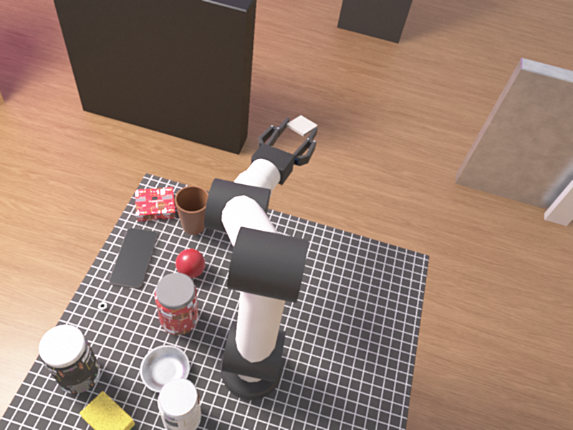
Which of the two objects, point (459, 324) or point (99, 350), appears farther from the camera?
point (459, 324)

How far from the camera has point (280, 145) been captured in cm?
256.2

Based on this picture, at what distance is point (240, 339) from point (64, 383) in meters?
0.349

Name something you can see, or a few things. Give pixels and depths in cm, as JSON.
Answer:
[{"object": "sponge", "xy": [106, 415], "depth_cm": 100.0}, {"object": "phone", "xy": [133, 258], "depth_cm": 122.9}, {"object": "jar", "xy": [69, 359], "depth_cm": 93.4}]

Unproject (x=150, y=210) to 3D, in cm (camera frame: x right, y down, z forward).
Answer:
(-32.9, -1.1, 129.0)

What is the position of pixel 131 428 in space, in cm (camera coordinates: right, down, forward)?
(-29.7, 40.7, 101.8)

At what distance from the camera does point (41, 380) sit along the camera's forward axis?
41.58 inches

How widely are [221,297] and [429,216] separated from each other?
1447mm

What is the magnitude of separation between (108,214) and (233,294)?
120.4cm

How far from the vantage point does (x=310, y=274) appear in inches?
49.75

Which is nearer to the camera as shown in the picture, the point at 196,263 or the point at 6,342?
the point at 196,263

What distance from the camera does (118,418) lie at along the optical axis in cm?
99.8

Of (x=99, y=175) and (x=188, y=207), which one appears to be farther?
(x=99, y=175)

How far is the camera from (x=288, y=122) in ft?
3.959

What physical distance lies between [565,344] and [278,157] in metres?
1.633

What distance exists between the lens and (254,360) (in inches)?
38.46

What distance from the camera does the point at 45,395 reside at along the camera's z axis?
104.0 cm

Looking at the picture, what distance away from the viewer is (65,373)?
3.123 feet
